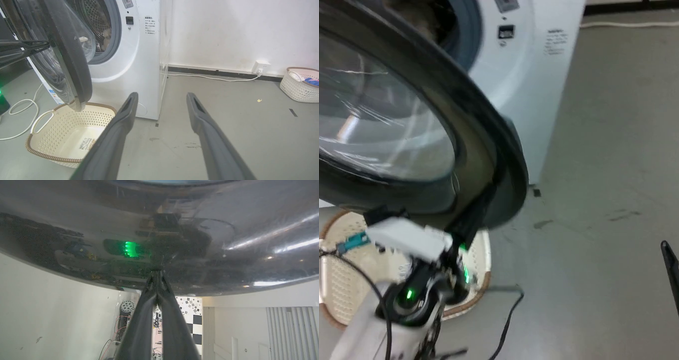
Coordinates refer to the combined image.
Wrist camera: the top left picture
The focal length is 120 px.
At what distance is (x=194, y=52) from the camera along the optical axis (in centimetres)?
92.6

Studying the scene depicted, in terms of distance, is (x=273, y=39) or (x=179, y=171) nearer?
(x=179, y=171)

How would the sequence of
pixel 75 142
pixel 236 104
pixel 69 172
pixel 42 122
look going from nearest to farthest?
pixel 69 172 → pixel 75 142 → pixel 42 122 → pixel 236 104

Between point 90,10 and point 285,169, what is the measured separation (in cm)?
97.8

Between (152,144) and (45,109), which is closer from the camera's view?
(152,144)

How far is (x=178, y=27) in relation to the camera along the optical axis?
839mm

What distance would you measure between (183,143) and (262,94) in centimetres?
71.0

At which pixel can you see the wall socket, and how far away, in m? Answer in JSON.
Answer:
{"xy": [260, 66], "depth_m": 0.884}

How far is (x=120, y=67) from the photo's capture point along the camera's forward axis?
0.49 metres

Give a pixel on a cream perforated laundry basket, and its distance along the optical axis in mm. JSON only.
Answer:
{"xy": [67, 132], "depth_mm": 580}

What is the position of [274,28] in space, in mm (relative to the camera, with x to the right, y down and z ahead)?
(751, -391, 747)

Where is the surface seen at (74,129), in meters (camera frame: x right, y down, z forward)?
(-0.426, 0.204, 0.607)

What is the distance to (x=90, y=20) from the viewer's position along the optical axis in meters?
0.42

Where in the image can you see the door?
(74,62)

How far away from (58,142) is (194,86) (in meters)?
0.85

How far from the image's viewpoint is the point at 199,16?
77.9cm

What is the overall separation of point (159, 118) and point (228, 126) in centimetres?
37.6

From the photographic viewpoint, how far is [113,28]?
0.40 metres

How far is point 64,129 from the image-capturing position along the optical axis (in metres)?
0.56

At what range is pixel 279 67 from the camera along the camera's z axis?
2.927ft
